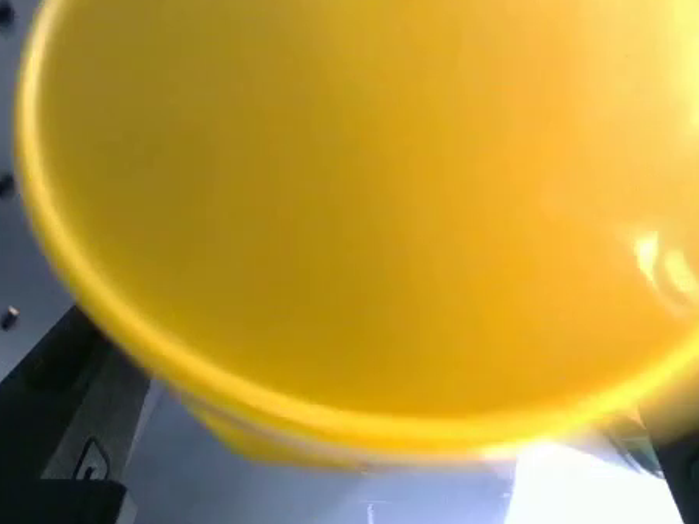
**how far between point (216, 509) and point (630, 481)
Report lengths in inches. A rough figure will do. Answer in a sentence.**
The segment joining point (216, 509) and point (630, 481) has a length of 7 in.

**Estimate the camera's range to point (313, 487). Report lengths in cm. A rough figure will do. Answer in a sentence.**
The depth of point (313, 487) is 21 cm.

